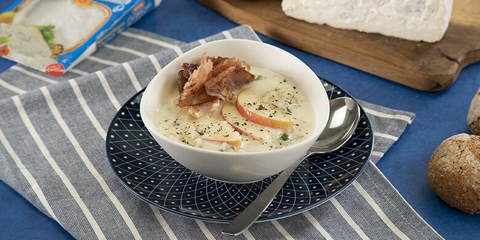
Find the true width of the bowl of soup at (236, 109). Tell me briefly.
roughly 157mm
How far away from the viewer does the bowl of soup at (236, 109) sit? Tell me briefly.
Close to 559mm.
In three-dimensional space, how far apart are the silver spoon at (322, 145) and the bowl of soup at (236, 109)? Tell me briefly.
79mm
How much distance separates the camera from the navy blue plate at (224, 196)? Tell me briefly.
Maybe 520mm.
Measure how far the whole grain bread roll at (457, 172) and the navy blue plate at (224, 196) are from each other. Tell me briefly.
About 187mm, straight-line.
